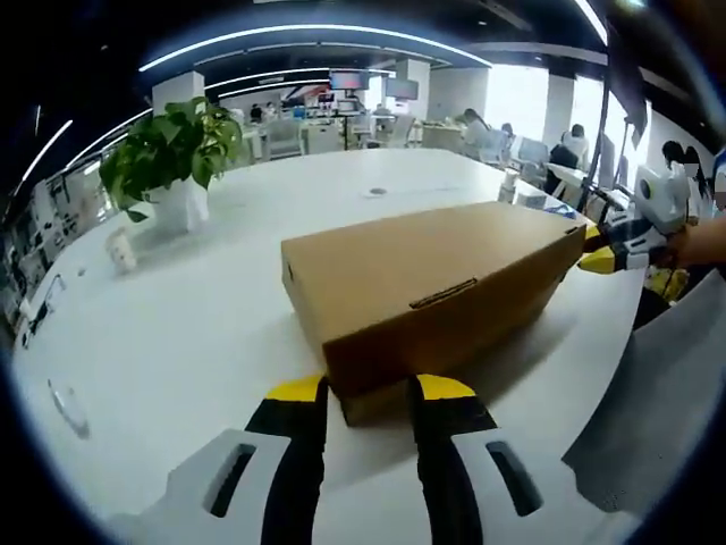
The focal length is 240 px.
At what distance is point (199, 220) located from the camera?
1.458 ft

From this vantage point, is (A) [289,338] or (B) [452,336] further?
(A) [289,338]

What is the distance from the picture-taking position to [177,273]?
31.3cm

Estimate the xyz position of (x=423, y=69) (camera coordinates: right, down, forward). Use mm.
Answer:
(1321, -5049, 4364)

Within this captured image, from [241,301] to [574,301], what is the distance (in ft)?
1.612

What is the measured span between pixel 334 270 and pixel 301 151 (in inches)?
122.91

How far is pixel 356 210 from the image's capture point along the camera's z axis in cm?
48.2

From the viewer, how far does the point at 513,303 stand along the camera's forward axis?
0.462 feet

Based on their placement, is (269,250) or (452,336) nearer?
(452,336)

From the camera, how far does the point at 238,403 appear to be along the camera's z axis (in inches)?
6.72

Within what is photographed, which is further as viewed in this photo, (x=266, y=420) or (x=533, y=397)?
(x=533, y=397)

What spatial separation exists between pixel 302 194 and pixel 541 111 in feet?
17.713

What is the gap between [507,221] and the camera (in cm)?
19.2

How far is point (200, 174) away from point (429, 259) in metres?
0.419

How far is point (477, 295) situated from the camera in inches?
4.48

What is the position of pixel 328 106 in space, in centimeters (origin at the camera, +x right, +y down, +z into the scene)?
(-109.6, -417.4, 500.2)

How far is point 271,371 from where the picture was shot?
0.664 feet
